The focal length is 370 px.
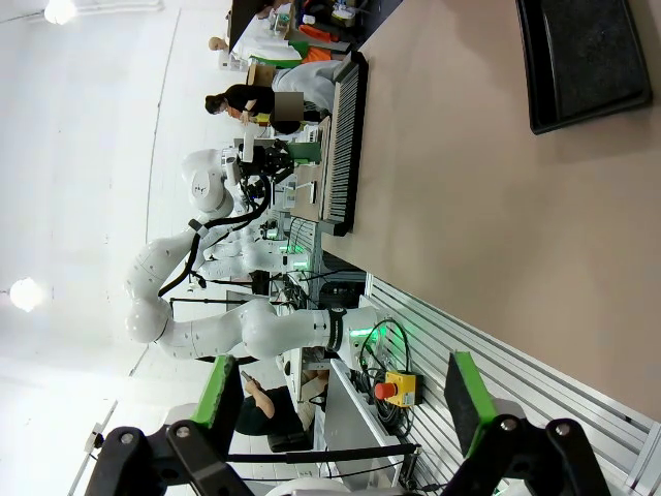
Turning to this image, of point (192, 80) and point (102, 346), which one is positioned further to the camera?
point (102, 346)

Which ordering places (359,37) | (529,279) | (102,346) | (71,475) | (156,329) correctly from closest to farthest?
(529,279) < (156,329) < (71,475) < (359,37) < (102,346)

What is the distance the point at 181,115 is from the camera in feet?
14.895

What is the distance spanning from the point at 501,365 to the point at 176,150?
16.431 feet

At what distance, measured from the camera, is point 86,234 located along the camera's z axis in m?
4.556

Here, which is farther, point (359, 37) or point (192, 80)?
point (192, 80)

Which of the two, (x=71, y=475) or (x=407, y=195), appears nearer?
(x=407, y=195)

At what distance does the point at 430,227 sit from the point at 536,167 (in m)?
0.232

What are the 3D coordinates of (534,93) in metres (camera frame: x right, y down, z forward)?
(0.193, -0.157, 0.295)

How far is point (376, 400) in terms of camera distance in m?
1.011

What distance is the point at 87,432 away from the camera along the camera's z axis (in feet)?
9.475

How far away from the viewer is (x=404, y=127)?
65.1cm

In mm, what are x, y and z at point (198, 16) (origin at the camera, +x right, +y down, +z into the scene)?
(-1902, -3437, 4269)

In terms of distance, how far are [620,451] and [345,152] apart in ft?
2.875

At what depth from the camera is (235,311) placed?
102.8 centimetres

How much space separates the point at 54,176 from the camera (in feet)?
13.946

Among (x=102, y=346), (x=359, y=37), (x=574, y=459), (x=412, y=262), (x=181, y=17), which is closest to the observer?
(x=574, y=459)

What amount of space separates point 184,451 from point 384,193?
0.685m

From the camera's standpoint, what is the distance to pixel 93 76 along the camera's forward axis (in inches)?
161.59

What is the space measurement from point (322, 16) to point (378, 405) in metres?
4.057

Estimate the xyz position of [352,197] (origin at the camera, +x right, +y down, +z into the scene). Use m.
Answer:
(0.050, -0.147, 0.909)

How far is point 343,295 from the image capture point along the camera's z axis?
7.869ft

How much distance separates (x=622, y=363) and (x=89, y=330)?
6166 millimetres
